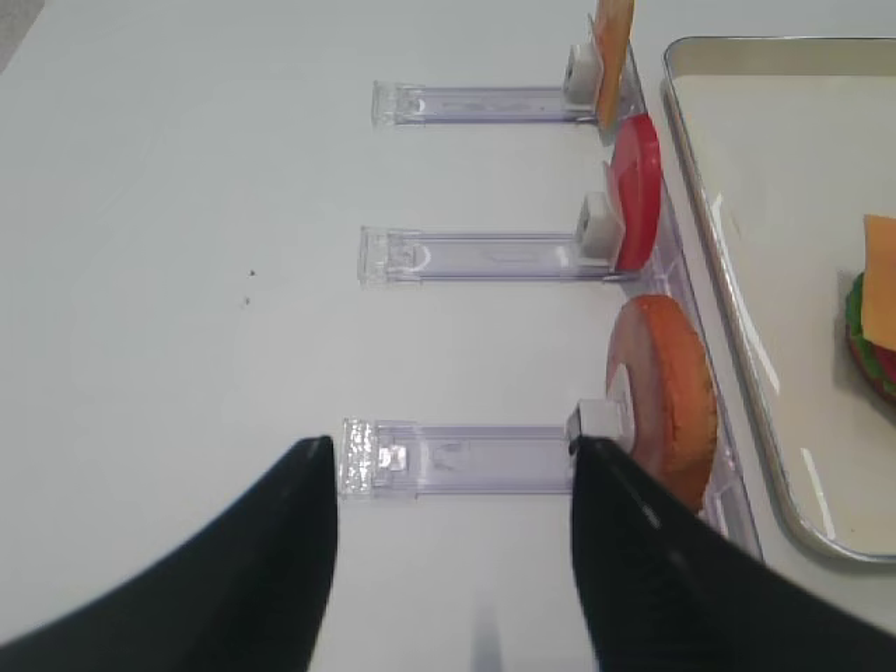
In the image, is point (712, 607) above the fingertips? No
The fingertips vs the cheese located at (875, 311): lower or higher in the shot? Lower
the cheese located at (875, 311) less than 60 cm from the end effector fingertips Yes
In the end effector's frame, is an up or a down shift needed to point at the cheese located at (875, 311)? Down
